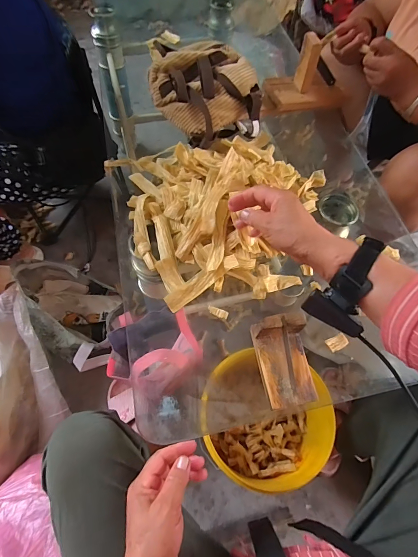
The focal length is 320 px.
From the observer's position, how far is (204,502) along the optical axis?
28.90 inches

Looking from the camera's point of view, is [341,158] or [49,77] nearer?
[49,77]

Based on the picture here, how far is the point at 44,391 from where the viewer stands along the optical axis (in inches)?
28.02

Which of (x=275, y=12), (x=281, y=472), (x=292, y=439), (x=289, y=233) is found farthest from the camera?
(x=275, y=12)

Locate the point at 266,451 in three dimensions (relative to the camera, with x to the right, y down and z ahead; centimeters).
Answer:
(11.9, 35.9, 65.6)

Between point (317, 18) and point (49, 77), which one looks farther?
point (317, 18)

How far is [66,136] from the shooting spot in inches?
30.51

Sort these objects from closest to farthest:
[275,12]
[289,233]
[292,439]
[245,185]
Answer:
[289,233] < [245,185] < [292,439] < [275,12]

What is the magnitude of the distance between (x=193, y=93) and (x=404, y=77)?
0.407 meters

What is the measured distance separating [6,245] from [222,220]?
2.020 feet

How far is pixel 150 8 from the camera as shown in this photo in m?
1.563

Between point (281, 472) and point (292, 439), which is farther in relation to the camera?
point (292, 439)

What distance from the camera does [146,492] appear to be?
324 millimetres

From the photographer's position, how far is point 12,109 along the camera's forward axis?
0.660 m

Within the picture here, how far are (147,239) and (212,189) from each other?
0.434 ft

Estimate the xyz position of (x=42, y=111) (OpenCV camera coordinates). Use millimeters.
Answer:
(-372, -373, 706)

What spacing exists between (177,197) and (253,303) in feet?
1.634

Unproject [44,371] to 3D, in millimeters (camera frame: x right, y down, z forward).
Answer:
(-370, 209, 710)

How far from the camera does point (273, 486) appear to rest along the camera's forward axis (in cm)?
57.2

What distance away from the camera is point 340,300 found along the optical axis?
1.167 ft

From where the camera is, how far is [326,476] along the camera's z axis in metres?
0.765

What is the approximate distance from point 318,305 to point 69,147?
0.732 meters

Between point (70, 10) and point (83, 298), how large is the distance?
1.703m
